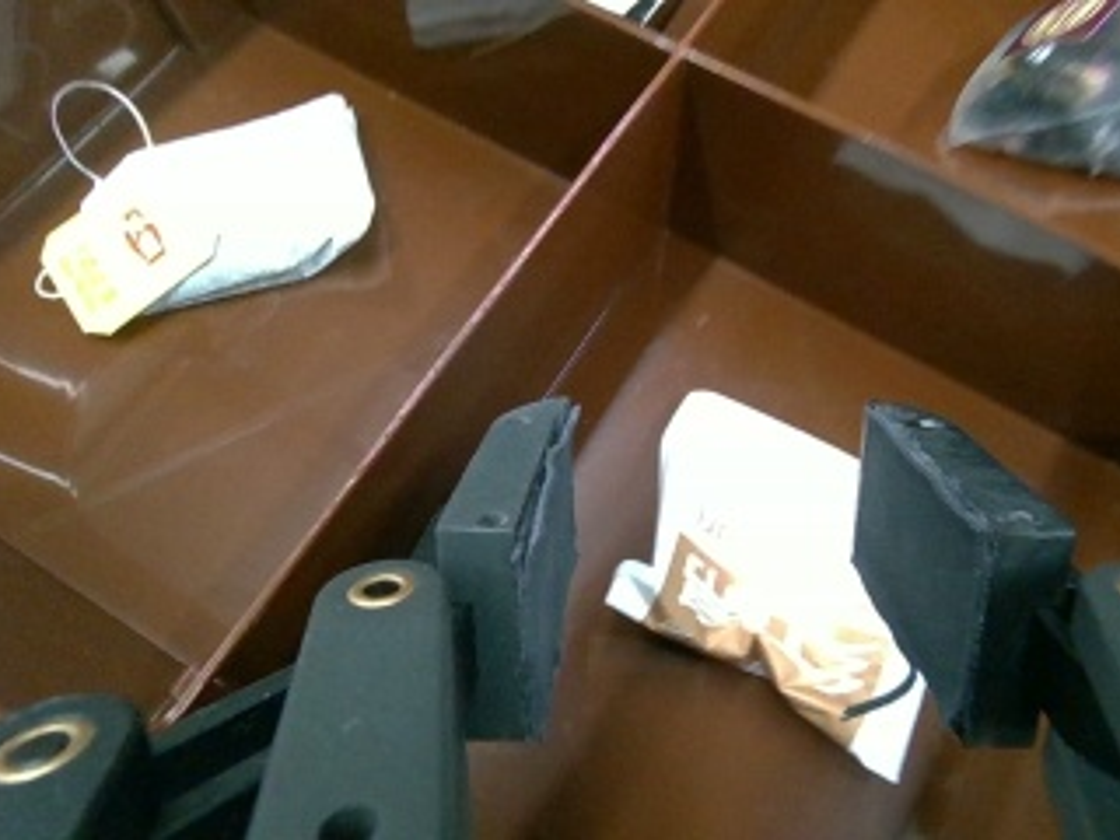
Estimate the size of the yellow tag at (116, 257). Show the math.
Actual size: about 2.6 cm
Opposite edges: (63, 295), (172, 218)
Size in pixels = sqrt((172 - 63)^2 + (295 - 218)^2) = 133 px
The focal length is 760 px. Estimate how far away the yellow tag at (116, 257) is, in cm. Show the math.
Distance from the camera = focal length * actual size / size in pixels = 760 * 2.6 / 133 = 14.9 cm
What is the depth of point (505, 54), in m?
0.14
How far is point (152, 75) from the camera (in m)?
0.17
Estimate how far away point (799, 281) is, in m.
0.16
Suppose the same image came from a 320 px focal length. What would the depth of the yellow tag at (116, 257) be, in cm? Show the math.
Distance from the camera = focal length * actual size / size in pixels = 320 * 2.6 / 133 = 6.3 cm
